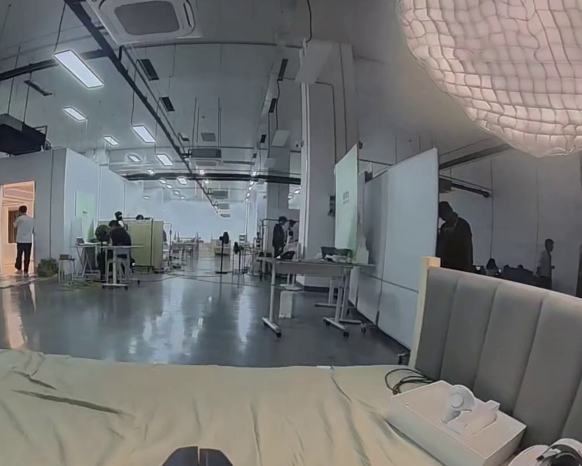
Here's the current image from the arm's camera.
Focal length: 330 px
What's the straight distance from pixel (37, 440) over to pixel (211, 313)? Give it in feet. No need to be exact. Number only.

11

What's the straight distance from pixel (75, 57) over to pixel (129, 453)? Give it in feet. No need to be exact. Number only.

16

What's the straight distance from pixel (220, 346) over to pixel (125, 83)? Give it in feet. No need to be exact. Number only.

20

How far is pixel (125, 83) from where the picture was taken? Give it in feet. No need to be exact. Number only.

20

how far behind pixel (129, 453), depth-wise, is pixel (211, 313)? Give it in feet. No need to be exact. Number only.

11

Identify whichever of pixel (220, 346) and pixel (37, 440) lies farther from the camera.

pixel (220, 346)

Say the depth of pixel (75, 57). Give it in feet. No need to be exact. Number only.

12

